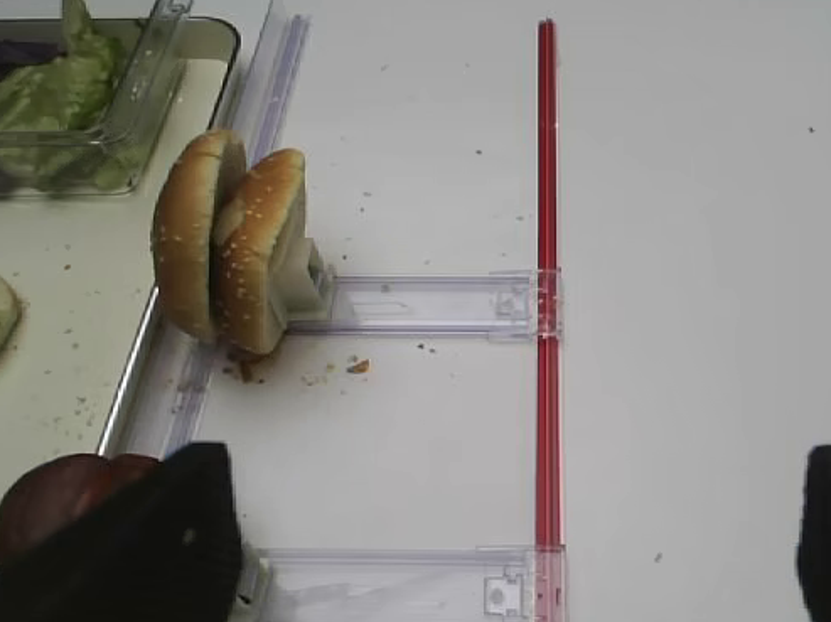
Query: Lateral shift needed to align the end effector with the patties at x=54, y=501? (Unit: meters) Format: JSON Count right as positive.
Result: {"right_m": -0.155}
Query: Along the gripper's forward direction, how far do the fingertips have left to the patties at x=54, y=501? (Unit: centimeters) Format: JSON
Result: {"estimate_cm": 13.3}
